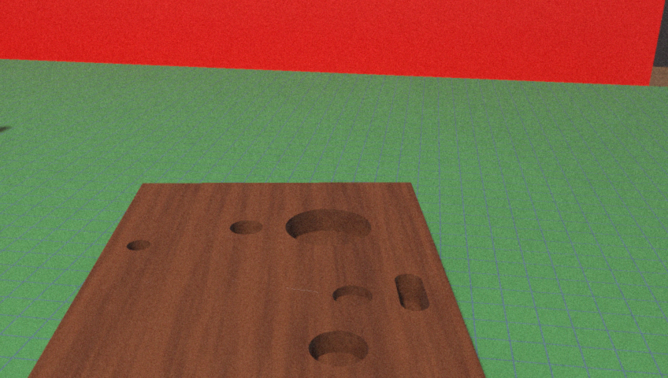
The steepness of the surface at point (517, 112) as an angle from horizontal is 0°.
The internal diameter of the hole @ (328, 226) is 3.6 centimetres.
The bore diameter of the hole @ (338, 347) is 1.8 centimetres.
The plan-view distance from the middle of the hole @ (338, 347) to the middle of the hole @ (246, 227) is 9.1 centimetres.
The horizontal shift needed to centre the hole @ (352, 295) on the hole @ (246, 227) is 6.8 centimetres.
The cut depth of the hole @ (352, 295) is 0.4 centimetres.
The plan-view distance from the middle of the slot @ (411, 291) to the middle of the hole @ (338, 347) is 4.2 centimetres.
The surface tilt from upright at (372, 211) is 90°.
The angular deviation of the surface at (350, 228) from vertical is 1°.
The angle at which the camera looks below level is 22°.
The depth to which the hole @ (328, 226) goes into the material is 1.1 centimetres.
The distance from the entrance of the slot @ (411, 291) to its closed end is 1.1 centimetres.
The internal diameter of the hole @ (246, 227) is 1.4 centimetres.
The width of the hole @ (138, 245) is 0.9 centimetres.
